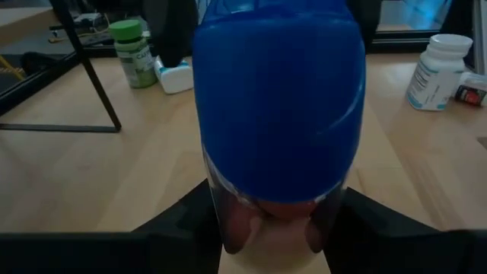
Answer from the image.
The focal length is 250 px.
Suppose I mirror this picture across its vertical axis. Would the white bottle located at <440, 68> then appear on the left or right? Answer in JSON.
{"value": "left"}
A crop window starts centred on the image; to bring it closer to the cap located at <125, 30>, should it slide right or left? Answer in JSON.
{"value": "left"}
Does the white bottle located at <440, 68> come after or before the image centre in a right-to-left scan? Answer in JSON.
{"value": "before"}
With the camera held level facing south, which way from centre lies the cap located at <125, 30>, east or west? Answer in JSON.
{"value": "east"}
